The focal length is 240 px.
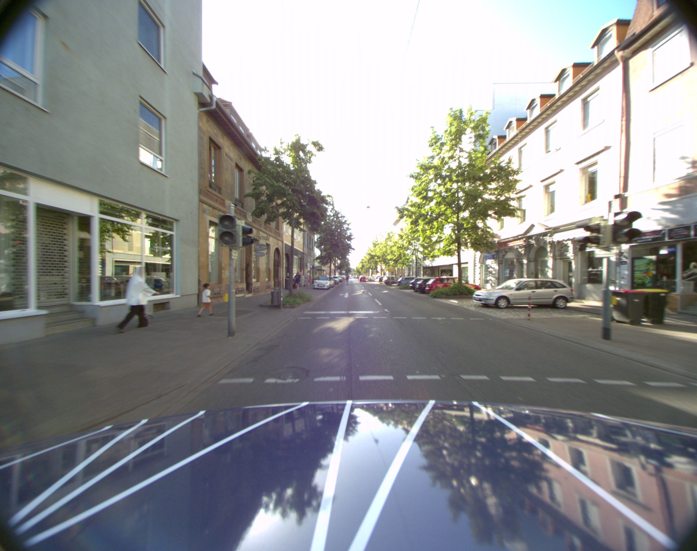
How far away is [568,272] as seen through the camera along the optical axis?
49.8 feet

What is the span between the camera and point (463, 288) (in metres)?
16.8

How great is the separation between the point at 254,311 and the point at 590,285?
65.7 feet

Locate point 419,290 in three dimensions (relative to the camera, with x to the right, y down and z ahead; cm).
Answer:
(612, 111, 2146)

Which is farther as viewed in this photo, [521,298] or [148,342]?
[521,298]

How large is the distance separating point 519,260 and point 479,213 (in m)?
8.84

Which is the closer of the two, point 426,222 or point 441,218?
point 426,222

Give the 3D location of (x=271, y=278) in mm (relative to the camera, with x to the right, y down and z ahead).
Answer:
(-6285, -24, 19637)

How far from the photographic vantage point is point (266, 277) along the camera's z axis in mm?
18436

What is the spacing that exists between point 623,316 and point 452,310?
5.50 m

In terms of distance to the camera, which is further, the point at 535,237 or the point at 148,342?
the point at 535,237

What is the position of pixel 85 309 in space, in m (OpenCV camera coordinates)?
(-6.57, 0.77, 6.08)

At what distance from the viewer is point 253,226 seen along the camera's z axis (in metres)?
15.7

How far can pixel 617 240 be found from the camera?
5607 millimetres

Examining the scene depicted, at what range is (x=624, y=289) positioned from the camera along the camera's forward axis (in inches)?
445

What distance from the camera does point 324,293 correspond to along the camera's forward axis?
21.5 m

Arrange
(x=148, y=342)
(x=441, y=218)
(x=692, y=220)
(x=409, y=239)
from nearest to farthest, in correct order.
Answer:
(x=148, y=342) → (x=692, y=220) → (x=441, y=218) → (x=409, y=239)

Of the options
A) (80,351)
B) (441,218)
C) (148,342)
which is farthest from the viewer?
(441,218)

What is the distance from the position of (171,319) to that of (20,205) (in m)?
4.30

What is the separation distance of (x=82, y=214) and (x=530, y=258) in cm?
2239

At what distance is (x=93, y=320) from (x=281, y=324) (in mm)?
4673

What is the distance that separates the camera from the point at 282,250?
22.7m

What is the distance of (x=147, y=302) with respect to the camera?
6.06 meters
